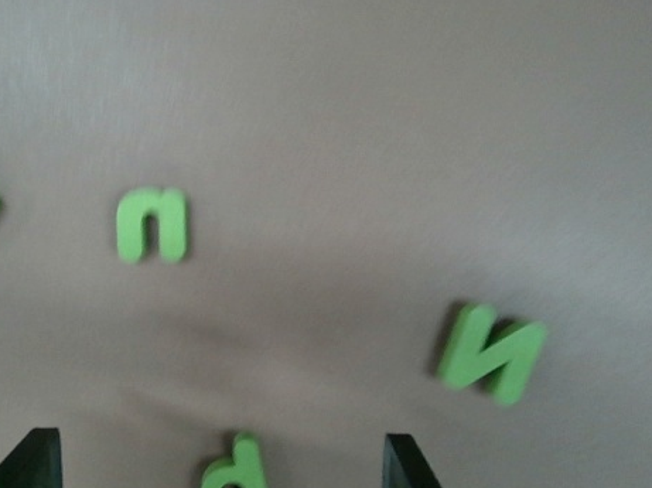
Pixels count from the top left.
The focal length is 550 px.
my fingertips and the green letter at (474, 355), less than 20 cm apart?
Yes
